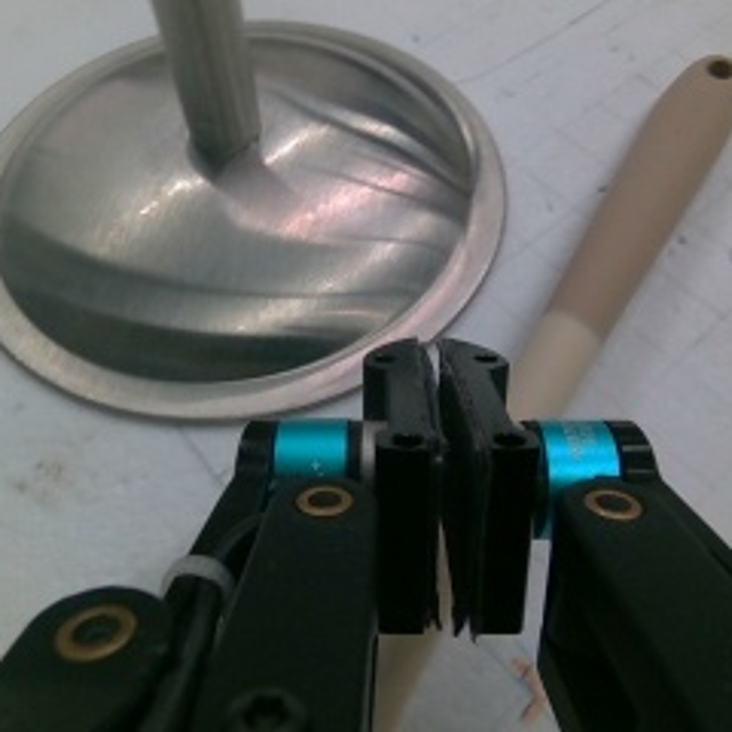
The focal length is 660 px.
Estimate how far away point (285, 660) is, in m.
0.049
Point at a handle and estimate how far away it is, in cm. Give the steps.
Location: (672, 154)
Edge pixels: (593, 221), (654, 255)
Size in the image = sqrt((654 - 593)^2 + (255 - 221)^2) = 70 px
Actual size: about 1.7 cm
Distance from the camera = focal length * actual size / size in the image = 660 * 1.7 / 70 = 16.0 cm
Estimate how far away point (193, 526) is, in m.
0.137
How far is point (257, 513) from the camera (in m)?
0.075
